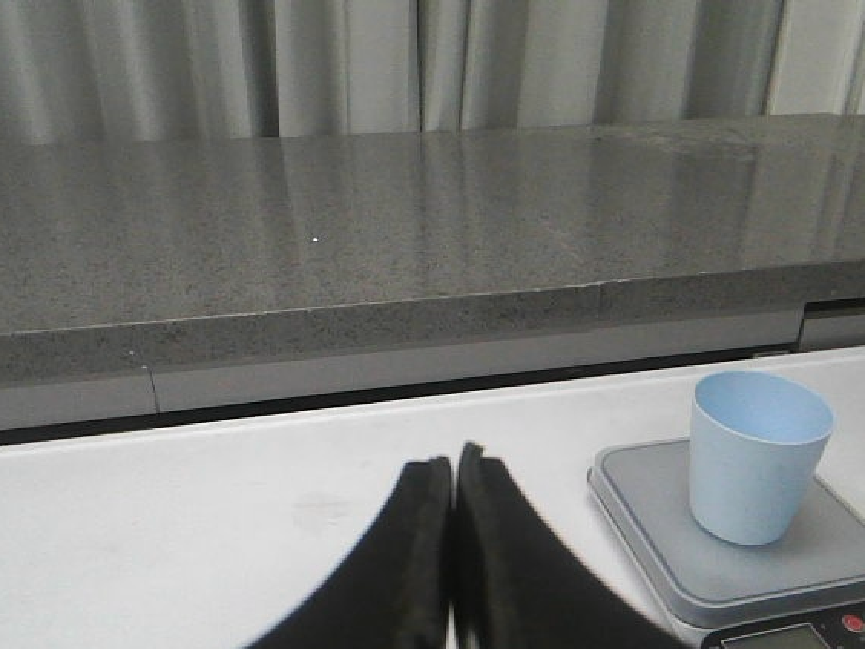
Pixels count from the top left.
The longest visible dimension of the cup @ (759, 459) is 3.9 inches.
In this image, the depth of the cup @ (759, 459) is roughly 15.9 inches.
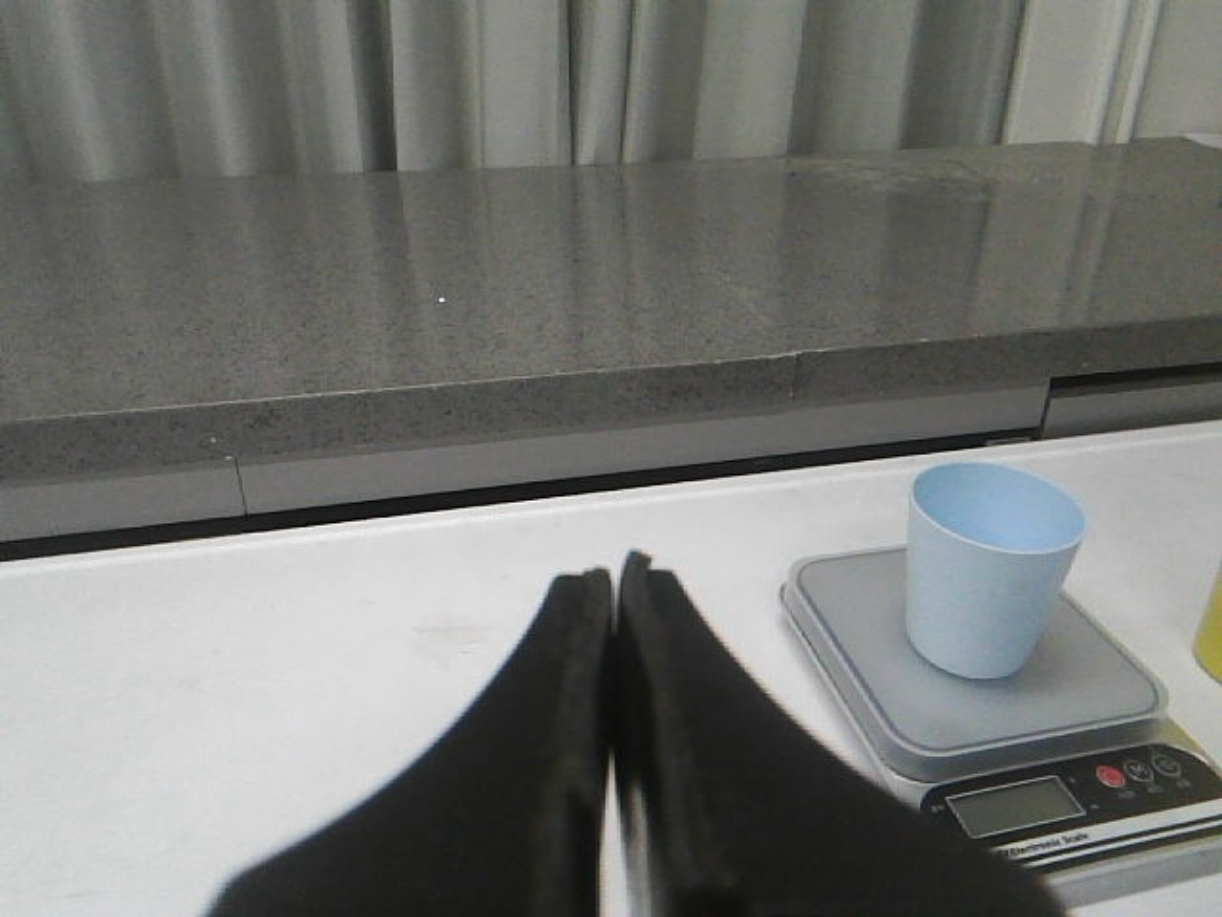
In this image, the depth of the cup @ (995, 530) is roughly 17.9 inches.
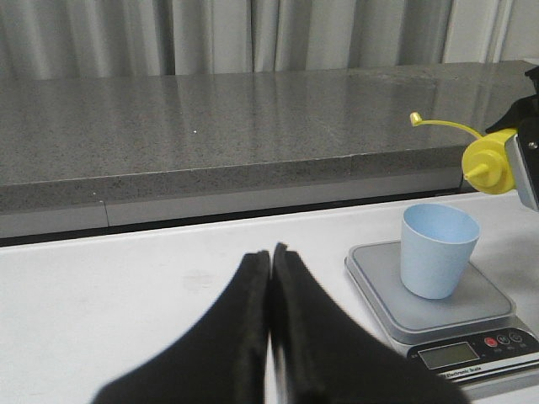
In this image, the depth of the cup is roughly 17.8 inches.
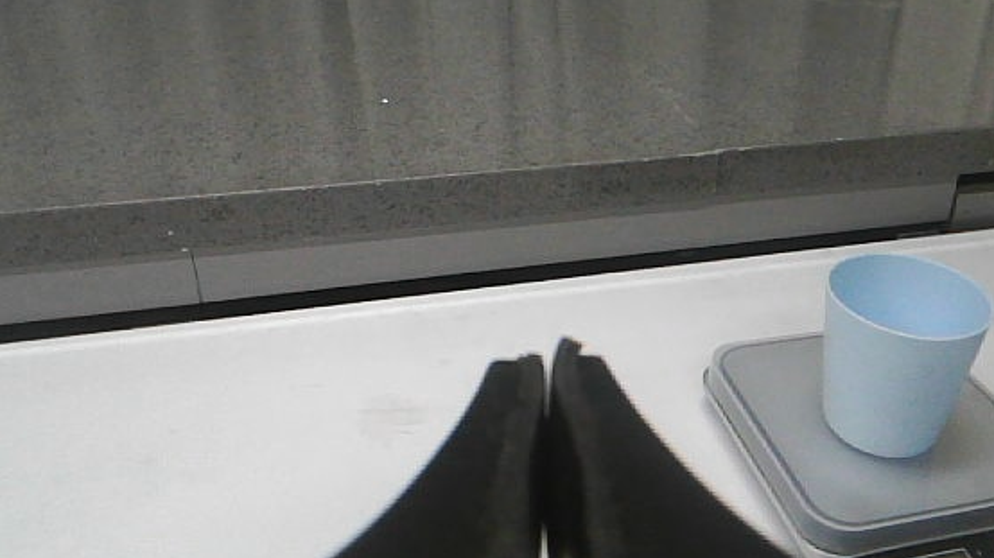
In this image, the depth of the cup is roughly 17.9 inches.
